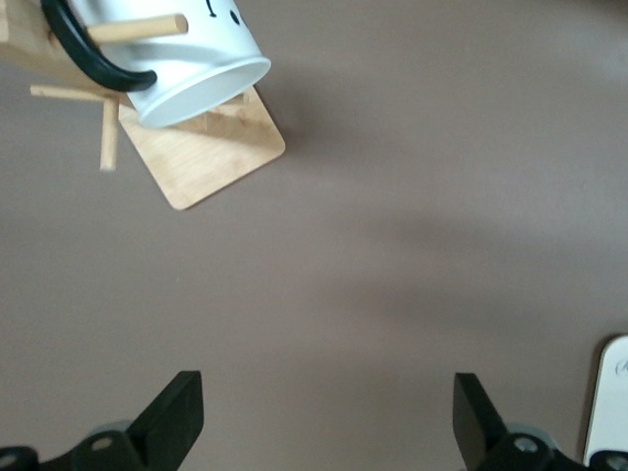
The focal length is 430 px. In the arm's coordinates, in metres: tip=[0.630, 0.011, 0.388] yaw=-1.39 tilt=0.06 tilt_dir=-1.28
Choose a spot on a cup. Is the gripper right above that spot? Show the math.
Cup: pixel (193, 48)
Going straight down, the gripper lands at: (329, 259)
Error right in the image ≈ -0.071 m
Error up in the image ≈ 0.159 m
Image right, in the arm's axes = (cos(yaw), sin(yaw)) = (cos(-1.39), sin(-1.39)) = (0.180, -0.984)
Image up, in the arm's axes = (-sin(yaw), cos(yaw)) = (0.984, 0.180)
Move = error right × image right + error up × image up = -0.071 × (0.180, -0.984) + 0.159 × (0.984, 0.180) = (0.144, 0.098) m
Target = tip + move = (0.630, 0.011) + (0.144, 0.098) = (0.774, 0.109) m
Length of the move = √(0.144² + 0.098²) = 0.174 m
Lined up (within 0.02 m)? 0.174 ≥ 0.02, so no
